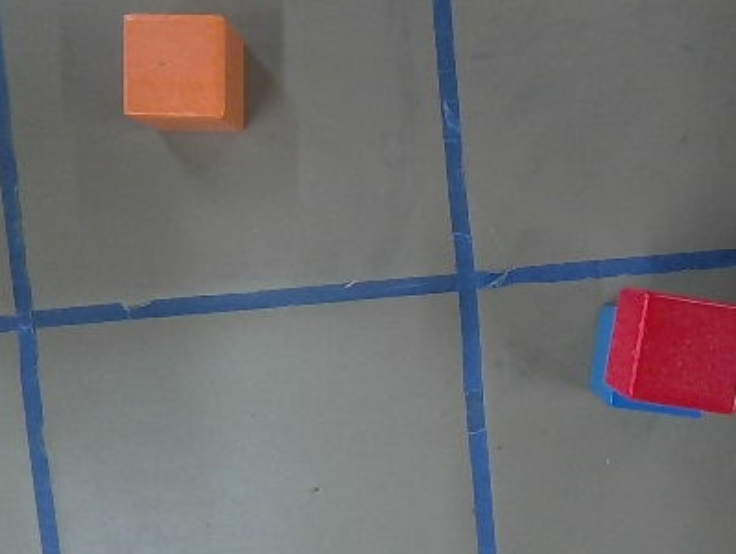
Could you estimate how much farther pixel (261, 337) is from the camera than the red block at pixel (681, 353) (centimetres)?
10.7 centimetres
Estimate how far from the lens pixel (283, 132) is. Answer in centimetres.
47.5 centimetres
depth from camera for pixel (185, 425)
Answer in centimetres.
48.2 centimetres
